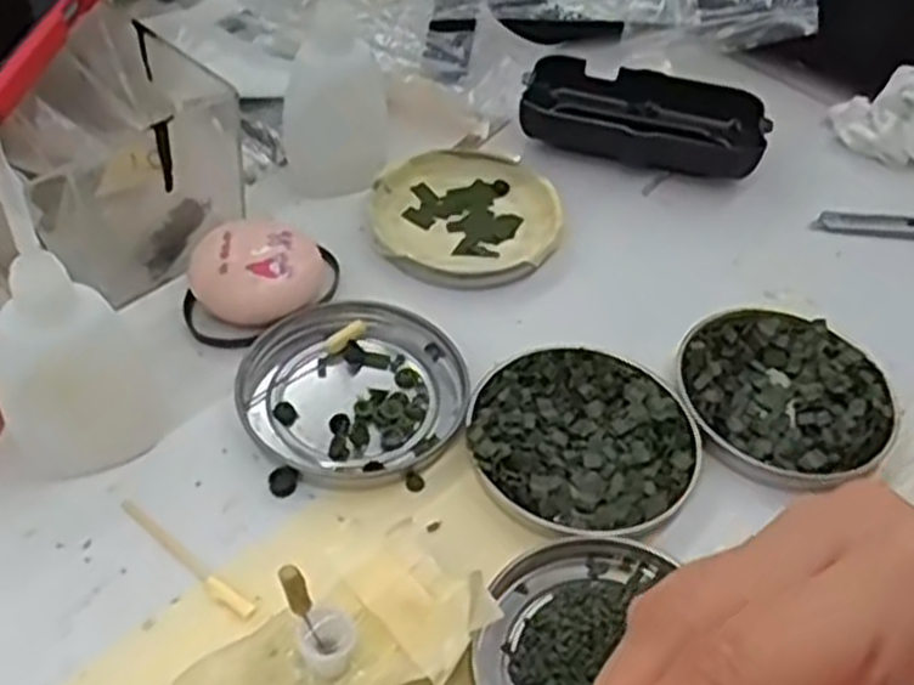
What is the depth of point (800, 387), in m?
0.352
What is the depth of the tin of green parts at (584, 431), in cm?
33.6
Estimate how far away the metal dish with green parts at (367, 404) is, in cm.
34.7
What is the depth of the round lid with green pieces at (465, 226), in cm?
41.3
